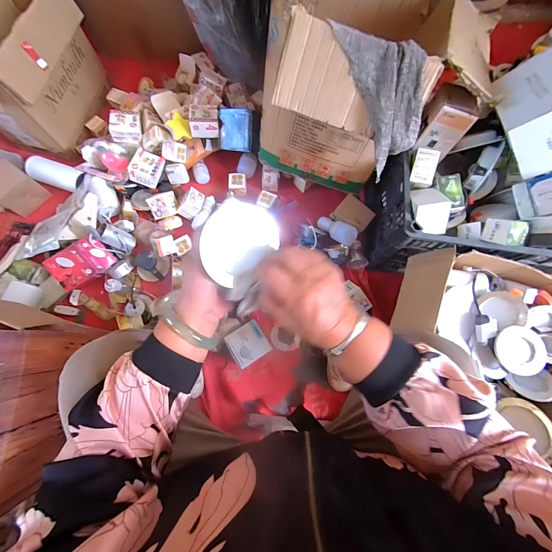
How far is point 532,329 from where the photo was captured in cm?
58.9

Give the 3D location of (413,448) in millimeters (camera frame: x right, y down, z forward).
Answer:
(143, 179, 281)

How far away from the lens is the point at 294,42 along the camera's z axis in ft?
1.630

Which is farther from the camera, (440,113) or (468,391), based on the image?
(440,113)

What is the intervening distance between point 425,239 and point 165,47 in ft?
4.096

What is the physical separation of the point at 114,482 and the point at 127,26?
140.4 cm

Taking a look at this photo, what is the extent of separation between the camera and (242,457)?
0.271 meters

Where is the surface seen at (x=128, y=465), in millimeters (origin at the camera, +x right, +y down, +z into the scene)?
(-144, 184, 263)

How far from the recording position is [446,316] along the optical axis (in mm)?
651

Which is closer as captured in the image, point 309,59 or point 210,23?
point 309,59

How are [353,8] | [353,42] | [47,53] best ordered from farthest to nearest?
[353,8] → [47,53] → [353,42]

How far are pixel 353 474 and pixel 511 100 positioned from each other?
75.8 centimetres

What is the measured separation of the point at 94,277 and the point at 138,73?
35.82 inches

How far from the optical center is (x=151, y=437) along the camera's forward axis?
0.923 ft

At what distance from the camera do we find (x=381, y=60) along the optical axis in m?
0.498

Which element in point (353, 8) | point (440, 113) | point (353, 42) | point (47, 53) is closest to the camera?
point (353, 42)

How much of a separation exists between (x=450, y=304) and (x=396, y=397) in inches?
19.00

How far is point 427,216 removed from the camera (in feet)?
1.986

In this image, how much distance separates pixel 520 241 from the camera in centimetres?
60.4

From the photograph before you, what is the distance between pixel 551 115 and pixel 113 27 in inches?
53.05

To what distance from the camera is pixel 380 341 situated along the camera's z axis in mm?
287

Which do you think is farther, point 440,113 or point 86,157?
point 86,157

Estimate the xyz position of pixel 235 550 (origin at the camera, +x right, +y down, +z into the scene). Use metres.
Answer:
(-0.028, 0.189, 0.186)
